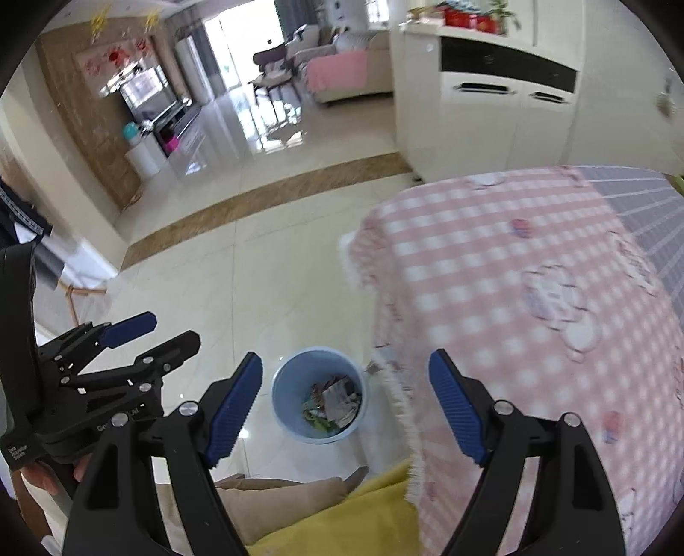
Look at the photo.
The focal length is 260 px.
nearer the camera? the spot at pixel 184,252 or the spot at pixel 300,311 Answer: The spot at pixel 300,311.
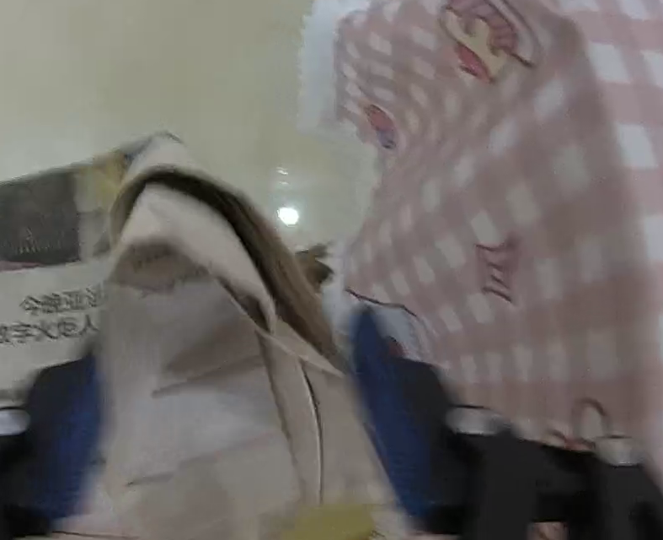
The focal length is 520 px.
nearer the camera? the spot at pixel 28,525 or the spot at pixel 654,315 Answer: The spot at pixel 28,525.
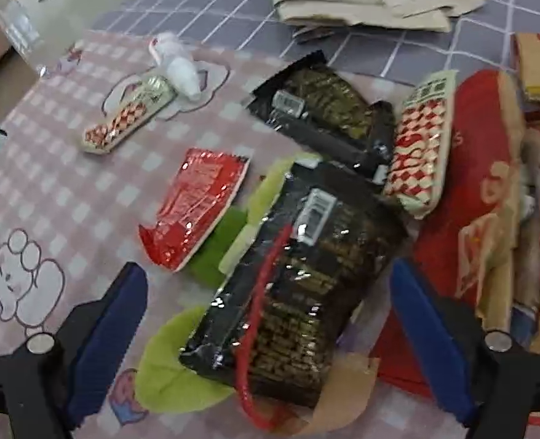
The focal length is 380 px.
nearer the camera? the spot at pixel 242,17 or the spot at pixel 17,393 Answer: The spot at pixel 17,393.
